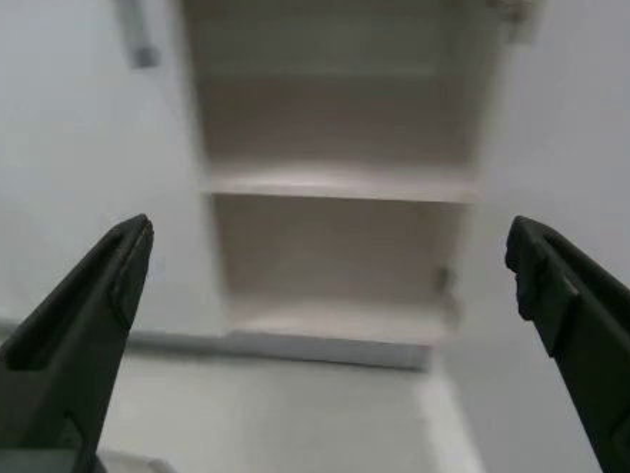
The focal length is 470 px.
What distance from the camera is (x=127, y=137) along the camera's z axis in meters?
0.586

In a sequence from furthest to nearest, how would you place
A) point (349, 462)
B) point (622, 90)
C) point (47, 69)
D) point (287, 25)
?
point (287, 25) → point (349, 462) → point (47, 69) → point (622, 90)

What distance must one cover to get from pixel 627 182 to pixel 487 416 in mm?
369

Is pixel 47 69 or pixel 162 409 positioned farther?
pixel 162 409

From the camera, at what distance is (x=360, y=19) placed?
920 millimetres

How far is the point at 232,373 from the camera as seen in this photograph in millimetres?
856

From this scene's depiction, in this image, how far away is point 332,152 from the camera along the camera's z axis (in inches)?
27.75

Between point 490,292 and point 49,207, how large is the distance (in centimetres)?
61.8

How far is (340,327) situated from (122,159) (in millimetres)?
434

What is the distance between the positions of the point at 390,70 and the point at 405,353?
1.881 ft

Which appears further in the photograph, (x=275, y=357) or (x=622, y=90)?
(x=275, y=357)

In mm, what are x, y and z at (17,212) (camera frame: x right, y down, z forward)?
(-448, -36, 677)

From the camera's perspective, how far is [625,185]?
1.087ft

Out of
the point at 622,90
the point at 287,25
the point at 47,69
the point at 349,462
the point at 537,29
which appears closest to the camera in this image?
the point at 622,90

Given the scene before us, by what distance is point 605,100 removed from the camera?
35.0 cm

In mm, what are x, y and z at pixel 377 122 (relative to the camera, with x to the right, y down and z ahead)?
(103, -192, 789)

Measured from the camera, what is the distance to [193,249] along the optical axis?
26.84 inches

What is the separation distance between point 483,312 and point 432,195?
0.161 metres

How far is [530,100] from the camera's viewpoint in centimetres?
45.7

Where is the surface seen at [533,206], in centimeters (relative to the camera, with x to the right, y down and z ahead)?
(21.1, -2.9, 45.9)

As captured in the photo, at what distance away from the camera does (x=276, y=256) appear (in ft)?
2.973

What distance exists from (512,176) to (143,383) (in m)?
0.711

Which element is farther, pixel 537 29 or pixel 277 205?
pixel 277 205
